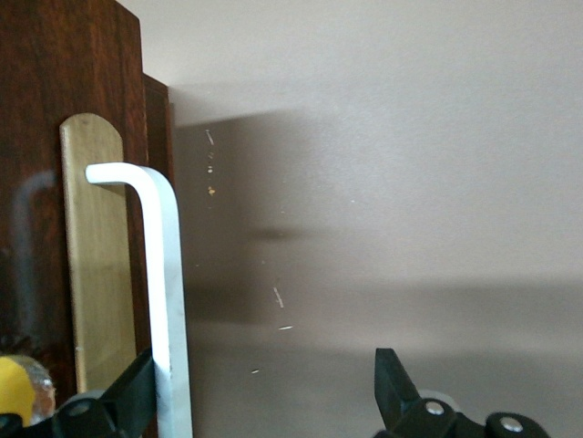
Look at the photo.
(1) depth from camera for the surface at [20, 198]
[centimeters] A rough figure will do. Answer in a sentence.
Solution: The z-distance from the camera to the surface at [20, 198] is 13 centimeters.
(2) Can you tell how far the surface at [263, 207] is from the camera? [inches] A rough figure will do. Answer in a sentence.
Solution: Measured from the camera, the surface at [263, 207] is 11 inches away.
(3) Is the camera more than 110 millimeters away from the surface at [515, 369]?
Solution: Yes
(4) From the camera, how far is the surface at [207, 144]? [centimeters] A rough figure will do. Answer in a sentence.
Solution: From where the picture was taken, the surface at [207, 144] is about 29 centimeters away.
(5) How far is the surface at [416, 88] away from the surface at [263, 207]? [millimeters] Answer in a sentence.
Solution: The estimated distance from the surface at [263, 207] to the surface at [416, 88] is 141 millimeters.
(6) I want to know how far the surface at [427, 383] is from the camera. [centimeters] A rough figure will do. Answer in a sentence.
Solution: The camera is separated from the surface at [427, 383] by 25 centimeters.
